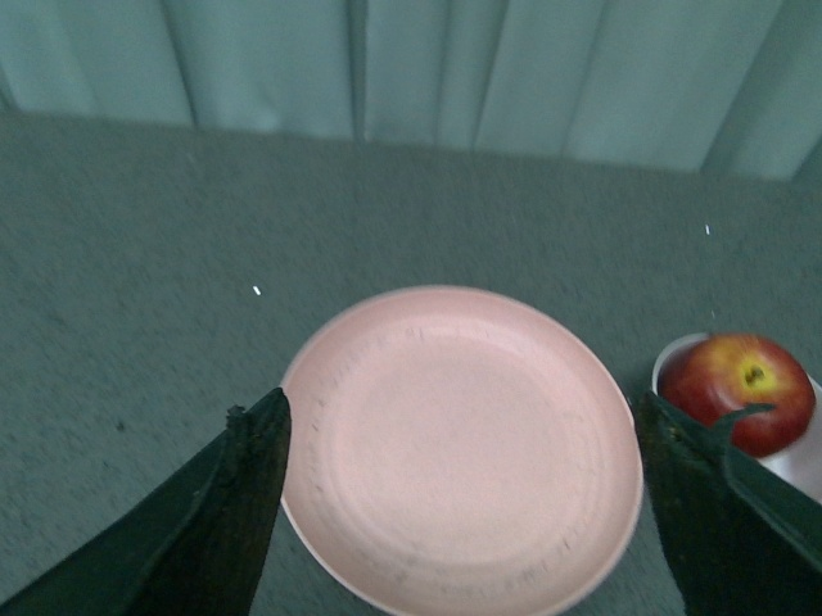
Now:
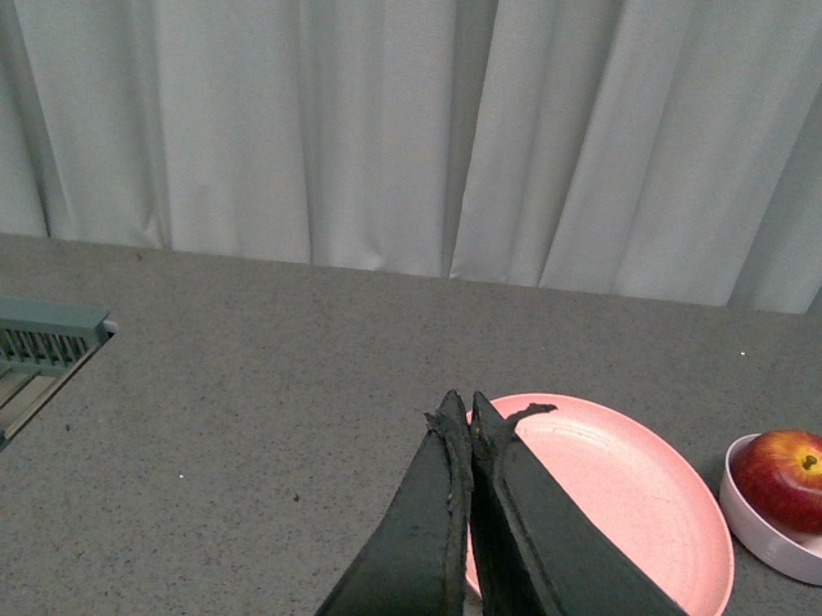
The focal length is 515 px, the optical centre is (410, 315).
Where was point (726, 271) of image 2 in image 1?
[702, 126]
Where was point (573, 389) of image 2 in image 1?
[493, 278]
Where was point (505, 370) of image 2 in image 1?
[412, 255]
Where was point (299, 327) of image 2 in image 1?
[163, 207]
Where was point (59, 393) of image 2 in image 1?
out of view
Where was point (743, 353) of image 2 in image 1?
[707, 230]
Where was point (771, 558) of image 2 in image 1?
hidden
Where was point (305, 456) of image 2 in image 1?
[141, 372]
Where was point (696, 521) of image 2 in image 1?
[609, 445]
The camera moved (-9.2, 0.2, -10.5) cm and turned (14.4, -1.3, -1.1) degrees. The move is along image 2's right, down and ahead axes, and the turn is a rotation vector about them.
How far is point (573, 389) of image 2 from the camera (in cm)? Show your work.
Same point in image 1: (493, 278)
Lens distortion: small
Corrected for the turn = (493, 278) rotated by (-14.4, 1.3, 1.1) degrees = (506, 410)
Parallax in x = 506 − 573 = -67 px
Pixels from centre = 506 − 410 = 96 px
Depth = (focal length × move right − pixels from centre × move ahead) ÷ parallax = (515 × (-9.2) − 96 × (-10.5)) ÷ (-67) = (-4738 − (-1008)) ÷ (-67) = -3730 ÷ (-67) = 55.7 cm
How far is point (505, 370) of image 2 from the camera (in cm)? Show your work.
Same point in image 1: (412, 255)
Lens distortion: small
Corrected for the turn = (412, 255) rotated by (-14.4, 1.3, 1.1) degrees = (424, 385)
Parallax in x = 424 − 505 = -81 px
Pixels from centre = 424 − 410 = 14 px
Depth = (focal length × move right − pixels from centre × move ahead) ÷ parallax = (515 × (-9.2) − 14 × (-10.5)) ÷ (-81) = (-4738 − (-147)) ÷ (-81) = -4591 ÷ (-81) = 56.7 cm
